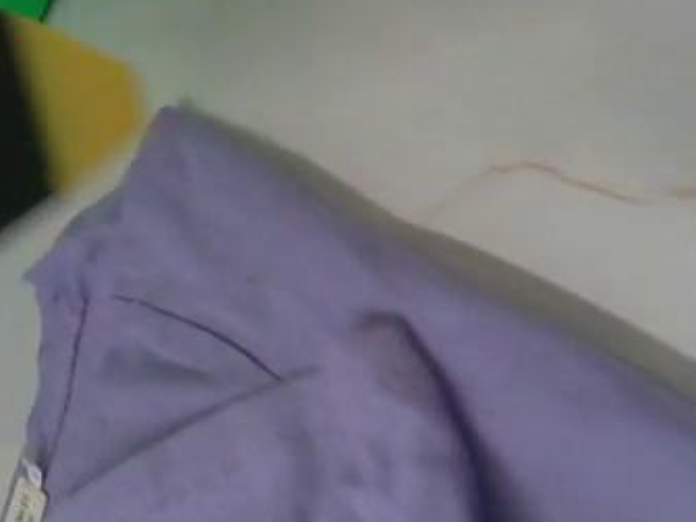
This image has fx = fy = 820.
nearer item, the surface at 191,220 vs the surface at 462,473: the surface at 462,473
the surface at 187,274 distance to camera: 10.9in
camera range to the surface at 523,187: 8.0in
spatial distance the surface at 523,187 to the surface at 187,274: 4.9in
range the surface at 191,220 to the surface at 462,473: 5.2in
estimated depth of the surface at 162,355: 11.0in
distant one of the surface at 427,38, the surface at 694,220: the surface at 427,38
